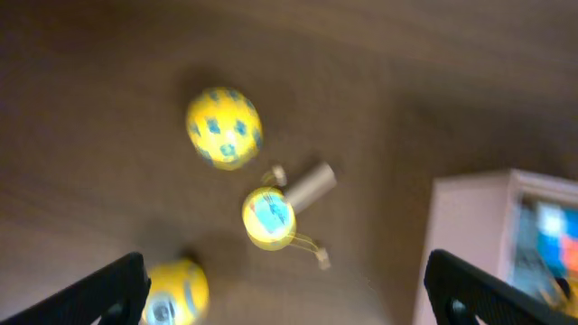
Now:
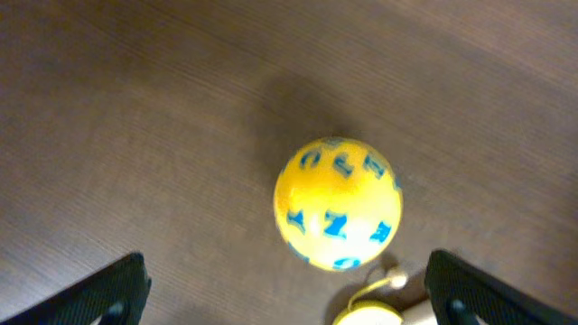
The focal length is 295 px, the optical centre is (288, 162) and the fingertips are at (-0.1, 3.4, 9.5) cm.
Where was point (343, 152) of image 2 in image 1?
[215, 91]
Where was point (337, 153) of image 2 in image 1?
[212, 92]
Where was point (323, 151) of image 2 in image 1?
[205, 92]
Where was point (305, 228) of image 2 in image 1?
[201, 134]
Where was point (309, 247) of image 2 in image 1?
[205, 144]
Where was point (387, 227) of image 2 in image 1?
[243, 124]
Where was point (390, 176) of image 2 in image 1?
[244, 101]
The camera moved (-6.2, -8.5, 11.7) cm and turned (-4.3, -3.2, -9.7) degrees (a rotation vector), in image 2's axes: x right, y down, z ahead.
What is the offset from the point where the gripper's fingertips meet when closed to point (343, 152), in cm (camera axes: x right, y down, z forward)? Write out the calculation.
Match in image 1: (215, 91)
Lens distortion: small
With the camera's turn undone = (215, 91) rotated by (4.3, 3.2, 9.7) degrees = (246, 58)
Disparity in x = 246 − 343 = -97 px
Pixels from centre = 246 − 288 = -42 px
Depth = (focal length × move right − pixels from centre × move ahead) ÷ disparity = (295 × (-6.2) − (-42) × 11.7) ÷ (-97) = (-1829 − (-491.4)) ÷ (-97) = -1337.6 ÷ (-97) = 13.8 cm
Right of the camera = (x − centre x) × depth ÷ focal length = (343 − 288) × 13.8 ÷ 295 = 2.6 cm
Down from the camera = (y − centre y) × depth ÷ focal length = (152 − 162) × 13.8 ÷ 295 = -0.5 cm
From the fingertips = (right, down, depth) − fingertips = (2.6, -0.5, 13.8) − (-0.1, 3.4, 9.5) = (2.7, -3.9, 4.3) cm
Would the fingertips close on that exact spot? no
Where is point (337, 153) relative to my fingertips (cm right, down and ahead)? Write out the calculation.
Match in image 1: (212, 92)
Lens distortion: small
With the camera's turn undone = (212, 92) rotated by (4.3, 3.2, 9.7) degrees = (243, 59)
Disparity in x = 243 − 337 = -94 px
Pixels from centre = 243 − 288 = -45 px
Depth = (focal length × move right − pixels from centre × move ahead) ÷ disparity = (295 × (-6.2) − (-45) × 11.7) ÷ (-94) = (-1829 − (-526.5)) ÷ (-94) = -1302.5 ÷ (-94) = 13.9 cm
Right of the camera = (x − centre x) × depth ÷ focal length = (337 − 288) × 13.9 ÷ 295 = 2.3 cm
Down from the camera = (y − centre y) × depth ÷ focal length = (153 − 162) × 13.9 ÷ 295 = -0.4 cm
From the fingertips = (right, down, depth) − fingertips = (2.3, -0.4, 13.9) − (-0.1, 3.4, 9.5) = (2.4, -3.8, 4.4) cm
Would the fingertips close on that exact spot? no
